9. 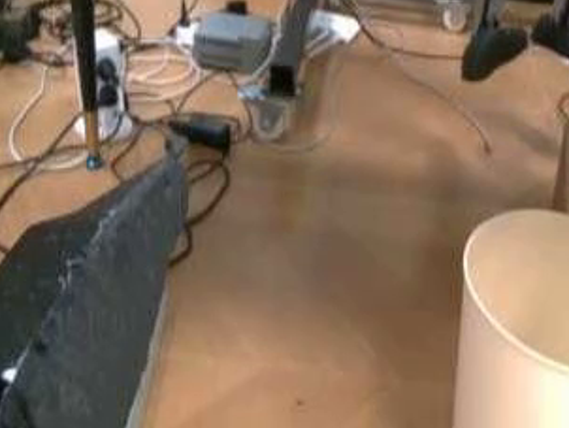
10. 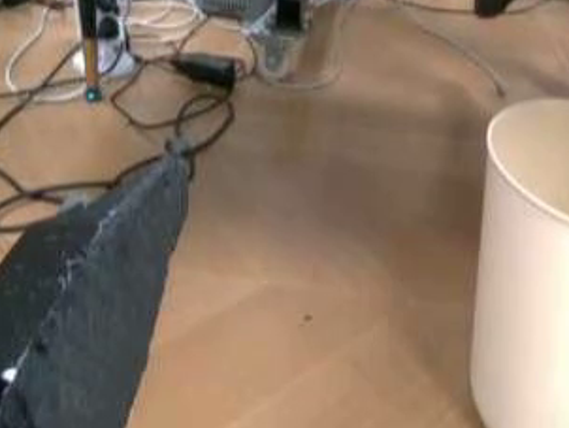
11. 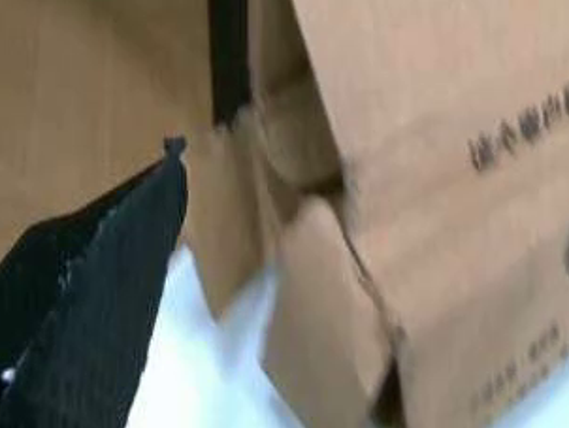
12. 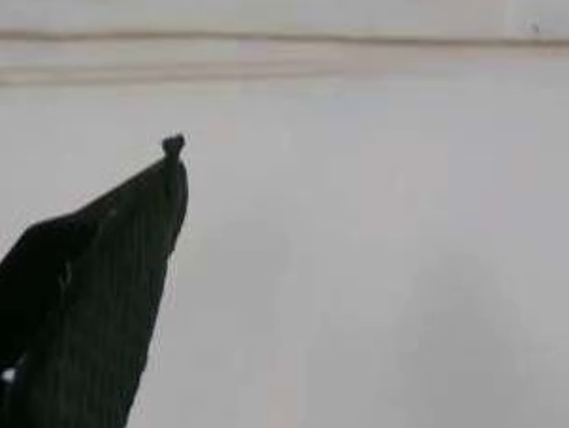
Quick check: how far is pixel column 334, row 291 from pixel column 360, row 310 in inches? About 0.5 inches
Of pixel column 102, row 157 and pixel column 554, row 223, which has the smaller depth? Pixel column 554, row 223
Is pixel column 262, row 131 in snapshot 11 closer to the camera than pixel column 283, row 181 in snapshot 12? Yes
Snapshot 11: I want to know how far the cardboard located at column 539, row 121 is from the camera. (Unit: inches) About 5.6 inches
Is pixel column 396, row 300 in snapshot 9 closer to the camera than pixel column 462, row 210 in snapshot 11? No
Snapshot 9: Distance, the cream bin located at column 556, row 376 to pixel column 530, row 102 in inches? About 45.3 inches
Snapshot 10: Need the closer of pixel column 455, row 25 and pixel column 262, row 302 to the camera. Pixel column 262, row 302
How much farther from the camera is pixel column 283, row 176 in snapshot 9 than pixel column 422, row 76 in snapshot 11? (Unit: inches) 44.8 inches
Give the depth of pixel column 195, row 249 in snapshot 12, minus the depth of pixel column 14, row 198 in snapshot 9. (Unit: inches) -37.2 inches
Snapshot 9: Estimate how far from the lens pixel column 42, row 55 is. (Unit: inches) About 65.0 inches
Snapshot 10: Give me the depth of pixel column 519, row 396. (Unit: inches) About 22.8 inches
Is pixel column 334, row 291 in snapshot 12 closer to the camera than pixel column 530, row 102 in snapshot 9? Yes
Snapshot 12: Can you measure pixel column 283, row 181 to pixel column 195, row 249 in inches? About 1.7 inches
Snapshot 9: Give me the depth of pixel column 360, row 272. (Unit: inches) About 41.6 inches
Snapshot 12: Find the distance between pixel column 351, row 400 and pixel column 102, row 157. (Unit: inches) About 6.1 inches
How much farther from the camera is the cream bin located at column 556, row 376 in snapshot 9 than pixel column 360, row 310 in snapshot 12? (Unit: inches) 12.0 inches
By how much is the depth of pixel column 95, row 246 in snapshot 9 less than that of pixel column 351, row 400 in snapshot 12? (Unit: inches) 4.5 inches
